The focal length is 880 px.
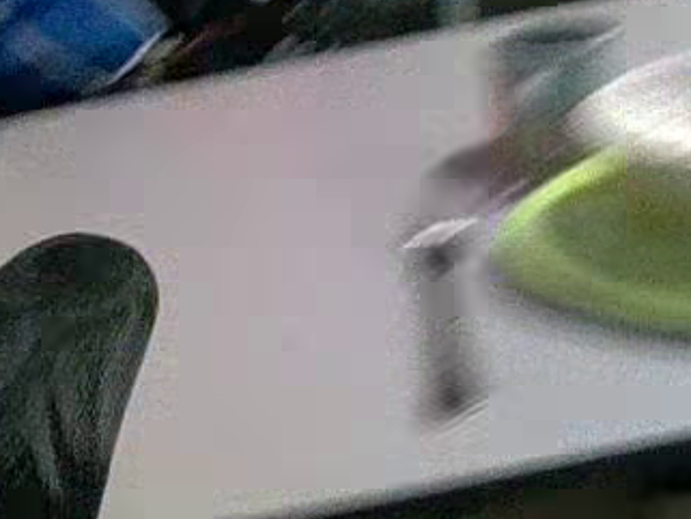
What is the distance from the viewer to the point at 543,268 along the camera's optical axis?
40.7 cm

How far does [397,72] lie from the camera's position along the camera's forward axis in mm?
802

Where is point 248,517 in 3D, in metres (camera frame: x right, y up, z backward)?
(-0.034, -0.092, -0.314)

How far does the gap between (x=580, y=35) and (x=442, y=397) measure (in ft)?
0.928

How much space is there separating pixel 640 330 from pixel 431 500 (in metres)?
0.119

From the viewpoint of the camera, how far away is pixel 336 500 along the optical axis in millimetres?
312

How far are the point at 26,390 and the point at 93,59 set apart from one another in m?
1.007

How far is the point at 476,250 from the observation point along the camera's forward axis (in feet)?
1.475

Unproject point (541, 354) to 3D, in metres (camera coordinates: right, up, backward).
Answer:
(0.081, -0.039, -0.361)

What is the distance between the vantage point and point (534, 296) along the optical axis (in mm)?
401

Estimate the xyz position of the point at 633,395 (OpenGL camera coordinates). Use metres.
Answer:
(0.109, -0.051, -0.329)

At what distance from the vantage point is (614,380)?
0.338m

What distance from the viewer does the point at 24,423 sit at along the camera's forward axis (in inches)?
2.78

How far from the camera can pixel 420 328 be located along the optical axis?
1.305 feet

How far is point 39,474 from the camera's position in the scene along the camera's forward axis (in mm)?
74
